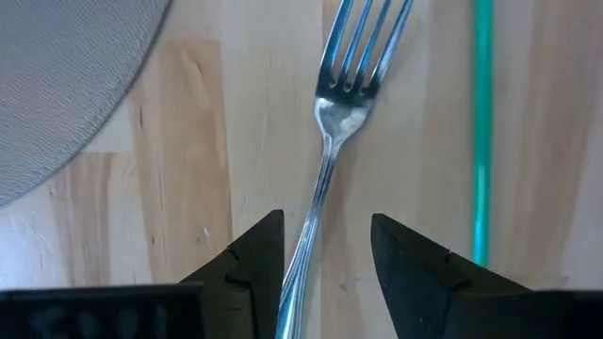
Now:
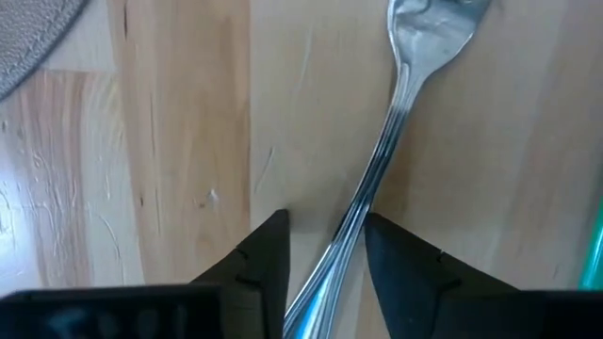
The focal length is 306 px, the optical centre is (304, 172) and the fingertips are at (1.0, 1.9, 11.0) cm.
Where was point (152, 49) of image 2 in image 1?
[159, 135]
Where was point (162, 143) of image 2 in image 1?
[167, 198]
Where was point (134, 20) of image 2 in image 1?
[147, 117]
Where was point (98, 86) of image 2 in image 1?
[121, 161]
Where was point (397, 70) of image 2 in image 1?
[323, 138]
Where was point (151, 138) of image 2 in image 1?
[159, 195]
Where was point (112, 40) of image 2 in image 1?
[132, 131]
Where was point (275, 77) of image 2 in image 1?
[244, 149]
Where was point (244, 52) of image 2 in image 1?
[222, 132]
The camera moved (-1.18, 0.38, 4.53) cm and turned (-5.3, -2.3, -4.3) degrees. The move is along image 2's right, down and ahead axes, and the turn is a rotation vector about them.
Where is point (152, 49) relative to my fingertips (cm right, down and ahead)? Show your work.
Same point in image 1: (159, 135)
Lens distortion: small
With the camera's turn undone = (159, 135) rotated by (5.3, 2.3, 4.3) degrees = (176, 96)
Shift in y = 96 - 49 = 47 px
Pixels from centre = 96 - 172 = -76 px
Depth = (focal length * move down - pixels from centre * move ahead) / shift = (306 * 0.38 - (-76) * 4.53) / 47 = (116.28 - (-344.28)) / 47 = 460.56 / 47 = 9.8 cm
Right of the camera = (x - centre x) * depth / focal length = (152 - 304) * 9.8 / 306 = -4.9 cm
Down from the camera = (y - centre y) * depth / focal length = (49 - 172) * 9.8 / 306 = -3.9 cm
From the fingertips = (right, down, depth) - fingertips = (-4.9, -3.9, 9.8) - (1.0, 1.9, 11.0) = (-5.9, -5.8, -1.2) cm
Would the fingertips close on that exact spot? no
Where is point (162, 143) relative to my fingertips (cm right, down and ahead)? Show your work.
Same point in image 1: (167, 198)
Lens distortion: small
With the camera's turn undone = (167, 198) rotated by (5.3, 2.3, 4.3) degrees = (181, 160)
Shift in x = 181 - 162 = 19 px
Pixels from centre = 181 - 304 = -123 px
Depth = (focal length * move right - pixels from centre * move ahead) / shift = (306 * (-1.18) - (-123) * 4.53) / 19 = (-361.08 - (-557.19)) / 19 = 196.11 / 19 = 10.3 cm
Right of the camera = (x - centre x) * depth / focal length = (162 - 304) * 10.3 / 306 = -4.8 cm
Down from the camera = (y - centre y) * depth / focal length = (143 - 172) * 10.3 / 306 = -1.0 cm
From the fingertips = (right, down, depth) - fingertips = (-4.8, -1.0, 10.3) - (1.0, 1.9, 11.0) = (-5.8, -2.9, -0.7) cm
Would the fingertips close on that exact spot? no
